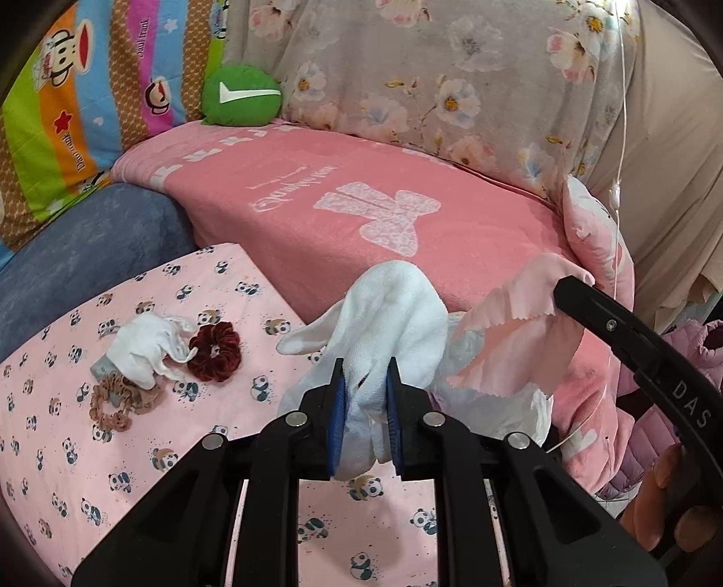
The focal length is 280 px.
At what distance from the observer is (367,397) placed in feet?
0.352

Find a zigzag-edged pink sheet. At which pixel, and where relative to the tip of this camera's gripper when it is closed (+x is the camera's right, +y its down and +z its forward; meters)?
(511, 329), offset (0.078, -0.016, 0.006)

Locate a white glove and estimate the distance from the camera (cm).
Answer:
(145, 348), 22.1 cm

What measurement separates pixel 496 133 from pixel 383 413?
37.52 inches

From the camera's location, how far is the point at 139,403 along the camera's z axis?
0.214 m

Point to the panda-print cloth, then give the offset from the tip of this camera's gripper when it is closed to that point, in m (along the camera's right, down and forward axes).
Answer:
(158, 452), offset (-0.222, 0.131, 0.067)

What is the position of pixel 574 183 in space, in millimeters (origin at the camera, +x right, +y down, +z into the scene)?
(664, -361, 657)

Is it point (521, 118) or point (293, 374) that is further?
point (521, 118)

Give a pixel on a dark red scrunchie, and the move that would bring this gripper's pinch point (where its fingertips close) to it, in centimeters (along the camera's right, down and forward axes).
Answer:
(215, 352), offset (-17.5, 3.1, 15.1)

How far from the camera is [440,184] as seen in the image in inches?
27.89

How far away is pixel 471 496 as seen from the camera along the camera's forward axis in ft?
0.154

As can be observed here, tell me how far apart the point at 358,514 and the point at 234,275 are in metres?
0.371

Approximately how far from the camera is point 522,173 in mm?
786

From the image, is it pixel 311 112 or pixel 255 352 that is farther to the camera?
pixel 311 112

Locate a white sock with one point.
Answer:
(384, 316)

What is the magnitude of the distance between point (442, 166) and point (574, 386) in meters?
0.748

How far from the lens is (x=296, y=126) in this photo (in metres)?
0.965

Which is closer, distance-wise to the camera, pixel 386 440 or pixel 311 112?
pixel 386 440

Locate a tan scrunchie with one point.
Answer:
(118, 402)

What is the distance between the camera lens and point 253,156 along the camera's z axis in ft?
2.100

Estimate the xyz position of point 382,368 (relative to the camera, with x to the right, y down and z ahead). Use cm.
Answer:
(0.6, 2.9, 10.9)

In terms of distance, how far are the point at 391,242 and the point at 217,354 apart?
32.0 cm

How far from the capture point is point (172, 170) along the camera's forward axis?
1.759 feet
